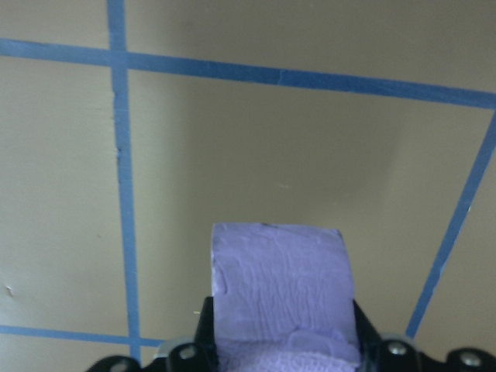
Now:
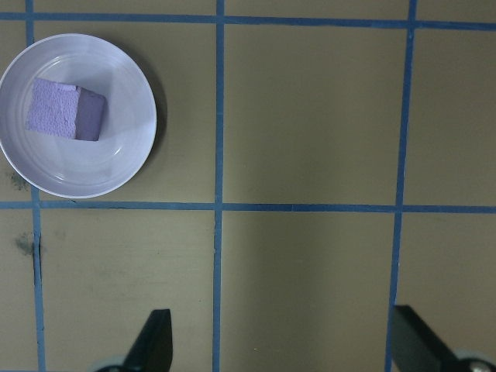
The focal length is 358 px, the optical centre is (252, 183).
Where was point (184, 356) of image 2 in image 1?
[79, 311]
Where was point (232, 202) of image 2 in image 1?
[149, 53]
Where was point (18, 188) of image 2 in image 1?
out of view
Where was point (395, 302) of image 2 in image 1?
[443, 268]
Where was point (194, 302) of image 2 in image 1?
[86, 237]
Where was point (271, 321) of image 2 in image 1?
hidden
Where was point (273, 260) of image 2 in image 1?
[232, 179]
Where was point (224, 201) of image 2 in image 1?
[130, 47]
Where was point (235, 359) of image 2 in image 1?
[163, 323]
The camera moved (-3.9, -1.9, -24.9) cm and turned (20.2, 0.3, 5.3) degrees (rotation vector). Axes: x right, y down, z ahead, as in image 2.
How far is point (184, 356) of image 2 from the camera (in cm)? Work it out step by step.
In image 1: (79, 311)
Lens distortion: small
With the camera's turn undone = (79, 311) rotated by (-20.2, -0.3, -5.3) degrees = (57, 504)
Disparity in y = 504 - 356 = 148 px
Pixels from centre = 504 - 183 = 321 px
Depth = (focal length * move down - pixels from centre * move ahead) / disparity = (358 * (-1.9) - 321 * (-24.9)) / 148 = (-680.2 - (-7992.9)) / 148 = 7312.7 / 148 = 49.4 cm
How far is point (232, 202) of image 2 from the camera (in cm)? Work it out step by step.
In image 1: (149, 53)
Lens distortion: small
With the camera's turn undone = (149, 53) rotated by (-20.2, -0.3, -5.3) degrees = (148, 194)
Disparity in x = 148 - 232 = -84 px
Pixels from centre = 148 - 252 = -104 px
Depth = (focal length * move right - pixels from centre * move ahead) / disparity = (358 * (-3.9) - (-104) * (-24.9)) / (-84) = (-1396.2 - 2589.6) / (-84) = -3985.8 / (-84) = 47.5 cm
